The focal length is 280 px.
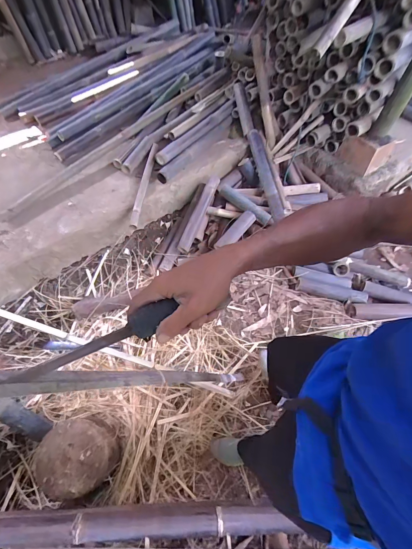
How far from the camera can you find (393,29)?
1.33 meters

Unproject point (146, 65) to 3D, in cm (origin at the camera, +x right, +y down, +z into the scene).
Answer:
(-46.9, -160.6, 217.8)

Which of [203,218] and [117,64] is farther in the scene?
[117,64]

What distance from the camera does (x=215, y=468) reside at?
1124 millimetres

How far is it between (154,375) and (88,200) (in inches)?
48.23

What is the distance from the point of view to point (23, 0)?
191.5cm

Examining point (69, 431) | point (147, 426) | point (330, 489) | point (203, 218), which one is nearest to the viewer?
point (330, 489)

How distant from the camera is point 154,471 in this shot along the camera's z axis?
42.62 inches

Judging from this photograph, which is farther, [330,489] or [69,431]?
[69,431]

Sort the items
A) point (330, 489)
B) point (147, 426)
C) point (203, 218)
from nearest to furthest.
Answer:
1. point (330, 489)
2. point (147, 426)
3. point (203, 218)

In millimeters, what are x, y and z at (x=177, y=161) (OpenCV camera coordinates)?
(-172, -657, 1643)

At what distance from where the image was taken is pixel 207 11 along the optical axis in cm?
218.6

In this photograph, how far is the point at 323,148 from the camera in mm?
1907

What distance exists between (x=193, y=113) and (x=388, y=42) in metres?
1.04

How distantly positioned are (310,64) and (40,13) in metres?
1.92

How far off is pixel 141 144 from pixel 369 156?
1.38m

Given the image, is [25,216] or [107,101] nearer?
[25,216]

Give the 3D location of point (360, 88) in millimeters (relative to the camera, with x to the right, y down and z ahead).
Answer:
(774, -938, 1491)

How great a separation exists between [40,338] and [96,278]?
408mm

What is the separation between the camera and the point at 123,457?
3.570 feet

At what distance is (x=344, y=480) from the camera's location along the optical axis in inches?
15.27

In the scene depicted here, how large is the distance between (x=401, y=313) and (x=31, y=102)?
2.58 meters

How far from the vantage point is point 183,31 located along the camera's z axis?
2276mm
